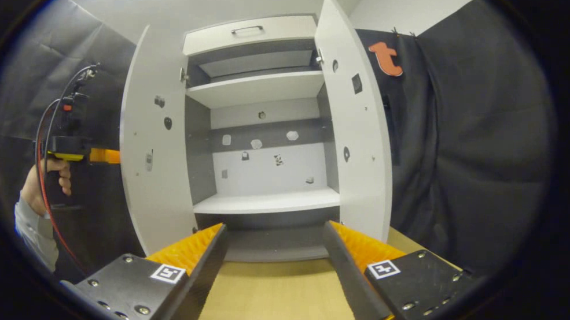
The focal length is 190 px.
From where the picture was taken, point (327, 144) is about seventy-seven centimetres away.
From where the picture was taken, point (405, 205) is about ninety-five centimetres away.
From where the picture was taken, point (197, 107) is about sixty-six centimetres away.
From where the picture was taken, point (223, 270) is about sixty-one centimetres away.
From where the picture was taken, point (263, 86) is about sixty centimetres away.
